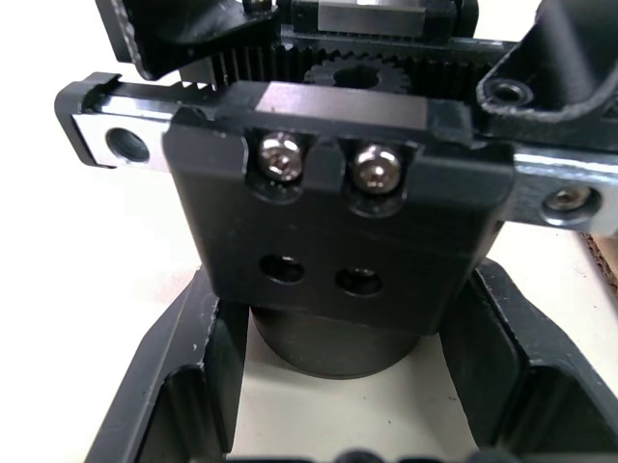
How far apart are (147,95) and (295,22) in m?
0.028

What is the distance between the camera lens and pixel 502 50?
0.060 m

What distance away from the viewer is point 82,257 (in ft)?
0.372

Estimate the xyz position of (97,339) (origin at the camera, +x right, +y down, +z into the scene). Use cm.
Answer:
(-5.4, 2.8, 9.6)

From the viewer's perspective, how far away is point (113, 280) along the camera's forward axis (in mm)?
107

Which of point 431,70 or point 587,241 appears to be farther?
point 587,241

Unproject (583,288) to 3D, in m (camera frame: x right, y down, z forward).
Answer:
(0.079, 0.017, 0.107)

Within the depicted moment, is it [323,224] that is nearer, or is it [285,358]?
[323,224]

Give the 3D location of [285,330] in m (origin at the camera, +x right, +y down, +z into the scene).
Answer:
(-0.005, 0.021, 0.079)

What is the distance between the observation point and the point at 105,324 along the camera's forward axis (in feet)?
0.322

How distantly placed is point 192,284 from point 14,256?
0.257 feet

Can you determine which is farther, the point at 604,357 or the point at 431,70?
the point at 604,357

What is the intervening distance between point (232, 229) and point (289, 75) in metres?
0.031

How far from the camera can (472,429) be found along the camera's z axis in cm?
6.9

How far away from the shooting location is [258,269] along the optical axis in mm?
57

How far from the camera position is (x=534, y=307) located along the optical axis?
0.212ft

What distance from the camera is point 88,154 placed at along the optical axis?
2.49 inches

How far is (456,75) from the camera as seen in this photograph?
0.201ft

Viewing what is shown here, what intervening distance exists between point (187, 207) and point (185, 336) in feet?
0.075

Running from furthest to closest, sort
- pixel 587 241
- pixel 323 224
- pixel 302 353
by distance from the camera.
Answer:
pixel 587 241
pixel 302 353
pixel 323 224

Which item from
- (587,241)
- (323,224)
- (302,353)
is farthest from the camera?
(587,241)

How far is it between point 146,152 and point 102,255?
2.57 inches

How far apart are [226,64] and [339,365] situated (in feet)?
0.210
